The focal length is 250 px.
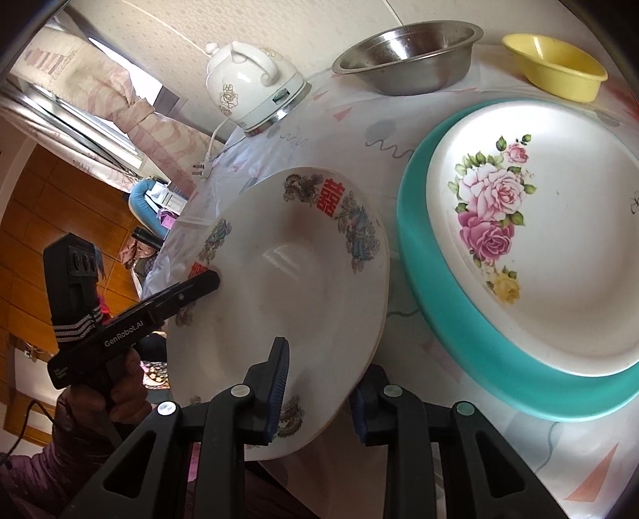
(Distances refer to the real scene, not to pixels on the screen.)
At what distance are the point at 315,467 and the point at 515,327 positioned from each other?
0.394ft

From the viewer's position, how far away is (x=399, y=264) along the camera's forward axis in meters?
0.130

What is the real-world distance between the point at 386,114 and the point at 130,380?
0.332m

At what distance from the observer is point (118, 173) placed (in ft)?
4.167

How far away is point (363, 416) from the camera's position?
7.0cm

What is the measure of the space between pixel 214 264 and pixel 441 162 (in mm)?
191

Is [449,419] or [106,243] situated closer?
[449,419]

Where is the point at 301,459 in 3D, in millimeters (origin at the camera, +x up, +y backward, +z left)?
(-104, -114, 8)

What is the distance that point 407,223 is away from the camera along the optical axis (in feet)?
0.402

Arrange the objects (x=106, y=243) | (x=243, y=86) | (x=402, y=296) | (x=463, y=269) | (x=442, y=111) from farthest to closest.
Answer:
(x=106, y=243)
(x=243, y=86)
(x=442, y=111)
(x=402, y=296)
(x=463, y=269)

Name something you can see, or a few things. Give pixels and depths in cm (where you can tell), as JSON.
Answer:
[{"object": "white rose-print plate", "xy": [559, 256]}, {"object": "teal plate", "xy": [447, 319], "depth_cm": 9.1}]

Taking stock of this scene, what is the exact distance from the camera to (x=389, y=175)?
15.8 centimetres

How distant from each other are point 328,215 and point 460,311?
92 millimetres

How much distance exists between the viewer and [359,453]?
0.325 ft

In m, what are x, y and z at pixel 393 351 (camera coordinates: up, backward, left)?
(-0.036, -0.113, -0.039)

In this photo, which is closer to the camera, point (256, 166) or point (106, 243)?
point (256, 166)

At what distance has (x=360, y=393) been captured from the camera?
7.8 centimetres

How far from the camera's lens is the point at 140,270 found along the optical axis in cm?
189.0
